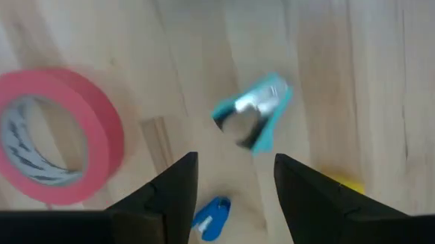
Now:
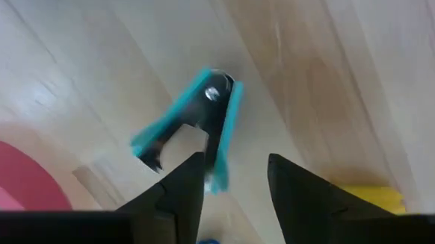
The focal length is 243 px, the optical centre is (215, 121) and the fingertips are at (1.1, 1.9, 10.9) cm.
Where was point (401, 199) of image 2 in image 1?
[364, 187]
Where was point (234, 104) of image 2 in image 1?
[286, 100]
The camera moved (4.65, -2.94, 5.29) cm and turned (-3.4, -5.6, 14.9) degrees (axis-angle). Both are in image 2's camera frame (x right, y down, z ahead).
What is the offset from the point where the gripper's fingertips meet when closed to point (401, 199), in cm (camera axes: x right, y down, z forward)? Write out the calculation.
Same point in image 1: (364, 187)
Lens distortion: small
Without the rotation = (364, 187) rotated by (3.4, 5.6, -14.9) degrees = (408, 130)
Shift in y = 130 - 199 = -69 px
Pixels from centre = 130 - 121 = 9 px
Depth = (focal length · move down - pixels from centre · move ahead) / shift = (243 · (-2.94) - 9 · 5.29) / (-69) = (-714.42 - 47.61) / (-69) = -762.03 / (-69) = 11.0 cm
Right of the camera ≈ 8.6 cm
Down from the camera ≈ 3.6 cm
Offset = (right, down, depth) - fingertips = (8.6, 3.6, 11.0) - (1.1, 1.9, 10.9) = (7.5, 1.7, 0.1) cm
Between the fingers? no
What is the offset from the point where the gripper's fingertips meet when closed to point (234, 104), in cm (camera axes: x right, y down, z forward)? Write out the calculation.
Same point in image 1: (286, 100)
Lens distortion: small
Without the rotation = (286, 100) rotated by (3.4, 5.6, -14.9) degrees = (303, 63)
Shift in x = 303 - 234 = 69 px
Pixels from centre = 303 - 215 = 88 px
Depth = (focal length · move right - pixels from centre · move ahead) / shift = (243 · 4.65 - 88 · 5.29) / 69 = (1129.95 - 465.52) / 69 = 664.43 / 69 = 9.6 cm
Right of the camera = (x - centre x) · depth / focal length = (234 - 215) · 9.6 / 243 = 0.8 cm
Down from the camera = (y - centre y) · depth / focal length = (104 - 121) · 9.6 / 243 = -0.7 cm
Offset = (right, down, depth) - fingertips = (0.8, -0.7, 9.6) - (1.1, 1.9, 10.9) = (-0.3, -2.6, -1.3) cm
Between the fingers? no
